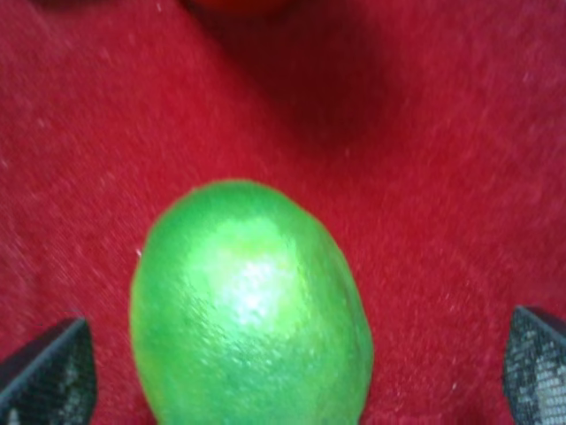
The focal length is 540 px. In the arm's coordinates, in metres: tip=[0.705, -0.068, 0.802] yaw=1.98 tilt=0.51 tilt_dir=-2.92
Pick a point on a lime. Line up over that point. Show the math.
Lime: pixel (252, 310)
Where the gripper would land: (292, 345)
Error right in the picture ≈ -0.010 m
Error up in the picture ≈ 0.008 m
Picture right, in the arm's axes = (cos(yaw), sin(yaw)) = (cos(1.98), sin(1.98)) = (-0.398, 0.917)
Picture up, in the arm's axes = (-sin(yaw), cos(yaw)) = (-0.917, -0.398)
Move = error right × picture right + error up × picture up = -0.010 × (-0.398, 0.917) + 0.008 × (-0.917, -0.398) = (-0.003, -0.012) m
Goal = tip + move = (0.705, -0.068) + (-0.003, -0.012) = (0.702, -0.080) m
Distance to move = √((-0.003)² + (-0.012)²) = 0.012 m
Lined up to begin with (within 0.02 m)? 0.012 < 0.02, so yes
